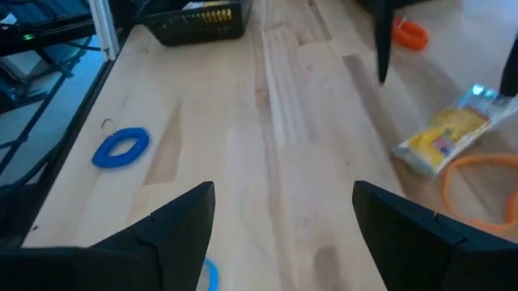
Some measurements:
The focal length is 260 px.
[request] If a tool sits on the right side of the orange coil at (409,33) in the camera's view and pushes it sideways, will the orange coil move away from the gripper?
[reply] no
[request] If the orange coil and the yellow packet at (481,108) were towed in a line straight toward the camera, would the yellow packet at (481,108) be in front?
[reply] yes
[request] If this photo were printed and then turned round through a full circle, which side would the yellow packet at (481,108) be on, left or right?
[reply] right
[request] Zoomed in at the top of this image and scrolling down, which of the orange coil or the yellow packet at (481,108) comes into view first?
[reply] the orange coil
